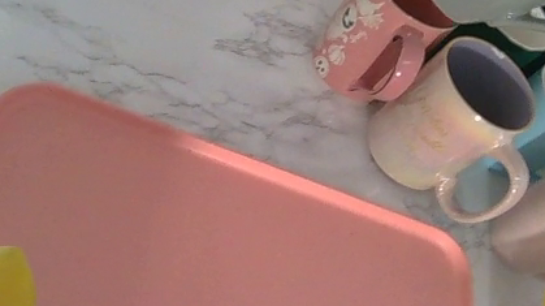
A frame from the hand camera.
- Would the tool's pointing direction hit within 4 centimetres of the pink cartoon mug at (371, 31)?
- No
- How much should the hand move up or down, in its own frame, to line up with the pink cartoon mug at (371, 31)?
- You'd move 6.7 centimetres down.
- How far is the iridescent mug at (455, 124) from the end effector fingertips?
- 30.4 centimetres from the fingertips.
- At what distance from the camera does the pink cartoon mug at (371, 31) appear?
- 40.8 centimetres from the camera.
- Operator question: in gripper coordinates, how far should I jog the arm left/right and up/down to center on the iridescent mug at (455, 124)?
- Shift 12.0 centimetres right and 11.3 centimetres down.
